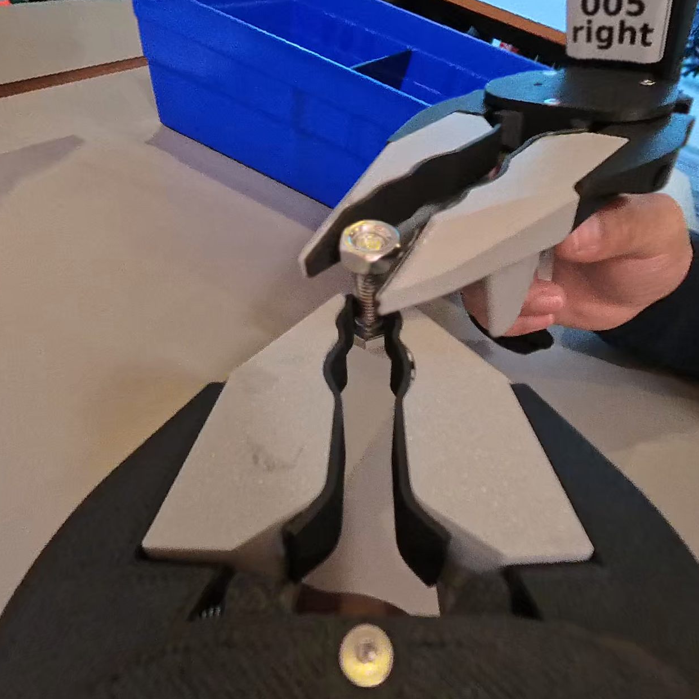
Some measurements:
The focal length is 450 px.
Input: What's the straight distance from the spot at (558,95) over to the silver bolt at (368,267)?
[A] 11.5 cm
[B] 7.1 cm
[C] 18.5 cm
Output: A
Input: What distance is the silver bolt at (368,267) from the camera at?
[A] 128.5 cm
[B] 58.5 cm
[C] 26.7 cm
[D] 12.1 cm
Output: D
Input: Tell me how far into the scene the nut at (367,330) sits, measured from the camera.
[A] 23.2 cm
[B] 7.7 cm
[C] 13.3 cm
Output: C
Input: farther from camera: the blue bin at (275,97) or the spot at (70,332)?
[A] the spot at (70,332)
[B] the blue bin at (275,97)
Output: B
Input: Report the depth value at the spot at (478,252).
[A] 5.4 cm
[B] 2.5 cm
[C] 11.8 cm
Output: C
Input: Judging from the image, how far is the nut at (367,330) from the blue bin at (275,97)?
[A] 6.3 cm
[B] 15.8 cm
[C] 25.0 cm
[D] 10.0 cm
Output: C
